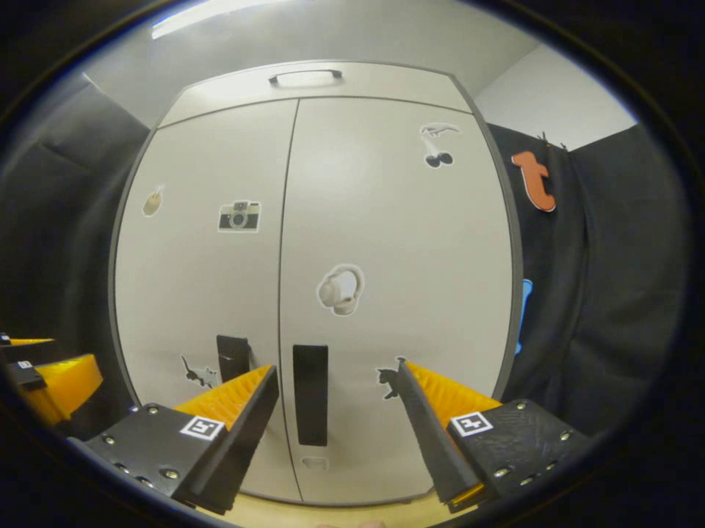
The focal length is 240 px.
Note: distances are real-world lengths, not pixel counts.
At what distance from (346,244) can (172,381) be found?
0.30 m

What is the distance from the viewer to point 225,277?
220mm

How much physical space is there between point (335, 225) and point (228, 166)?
16.1 cm

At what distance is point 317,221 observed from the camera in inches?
9.09

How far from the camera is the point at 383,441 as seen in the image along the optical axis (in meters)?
0.20

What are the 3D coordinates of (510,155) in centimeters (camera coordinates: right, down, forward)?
(59.6, -45.7, 64.4)

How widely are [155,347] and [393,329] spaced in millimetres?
294

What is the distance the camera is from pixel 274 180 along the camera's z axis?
0.23 m

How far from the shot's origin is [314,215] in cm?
23.1

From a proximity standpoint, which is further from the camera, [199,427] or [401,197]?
[401,197]

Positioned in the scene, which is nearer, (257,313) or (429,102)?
(257,313)

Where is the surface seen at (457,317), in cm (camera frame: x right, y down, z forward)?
(11.1, 6.3, 22.4)

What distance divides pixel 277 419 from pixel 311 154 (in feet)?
1.15

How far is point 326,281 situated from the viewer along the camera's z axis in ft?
0.73

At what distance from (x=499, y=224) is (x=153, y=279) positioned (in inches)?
16.63

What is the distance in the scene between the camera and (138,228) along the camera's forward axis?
21.9 cm

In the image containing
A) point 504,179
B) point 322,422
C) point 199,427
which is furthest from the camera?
point 504,179

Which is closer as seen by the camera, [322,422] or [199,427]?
[199,427]

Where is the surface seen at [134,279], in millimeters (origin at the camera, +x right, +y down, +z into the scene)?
(-286, 20, 211)

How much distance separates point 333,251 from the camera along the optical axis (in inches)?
8.97

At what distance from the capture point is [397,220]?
0.23 meters

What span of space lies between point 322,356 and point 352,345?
3.2cm

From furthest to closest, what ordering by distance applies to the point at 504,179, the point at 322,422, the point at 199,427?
the point at 504,179 > the point at 322,422 > the point at 199,427
